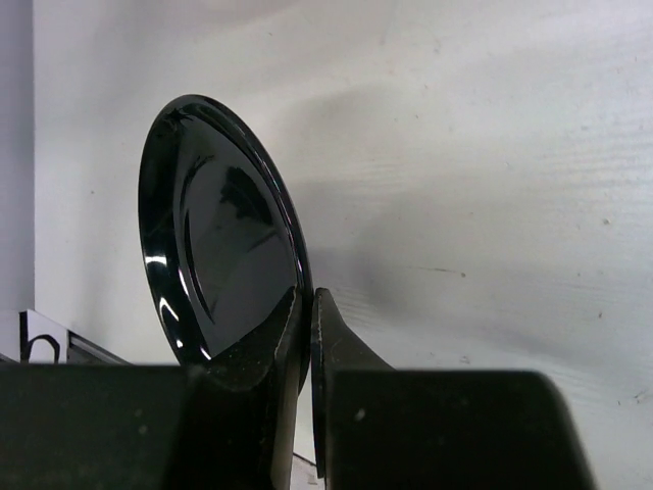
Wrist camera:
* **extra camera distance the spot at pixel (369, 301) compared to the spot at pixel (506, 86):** 5.8 cm.
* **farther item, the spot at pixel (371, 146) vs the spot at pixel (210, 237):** The spot at pixel (371, 146).
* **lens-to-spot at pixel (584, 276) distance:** 18.4 cm.
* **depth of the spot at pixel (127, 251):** 47.6 cm.
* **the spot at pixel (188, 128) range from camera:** 18.6 cm.
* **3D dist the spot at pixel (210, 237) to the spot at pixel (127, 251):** 32.2 cm.
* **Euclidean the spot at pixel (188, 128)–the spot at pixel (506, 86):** 16.0 cm.
